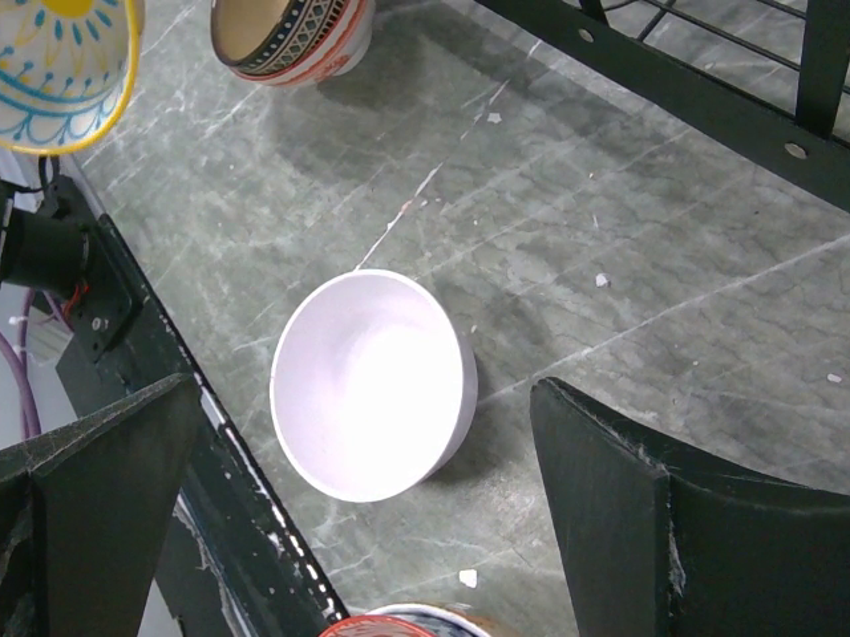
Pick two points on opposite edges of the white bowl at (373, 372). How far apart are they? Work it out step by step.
Real span ≈ 10.7 cm
Edges: (281, 447), (451, 326)
Span in the image = √((451 − 281)² + (447 − 326)²) = 209 px
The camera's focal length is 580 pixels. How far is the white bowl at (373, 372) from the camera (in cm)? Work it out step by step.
Depth = focal length × real span / span in the image = 580 × 10.7 / 209 = 29.7 cm
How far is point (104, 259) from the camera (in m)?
0.485
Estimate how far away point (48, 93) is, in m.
0.251
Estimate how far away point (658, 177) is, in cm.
26.9
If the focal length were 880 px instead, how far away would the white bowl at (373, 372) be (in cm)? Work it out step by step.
Depth = focal length × real span / span in the image = 880 × 10.7 / 209 = 45.1 cm
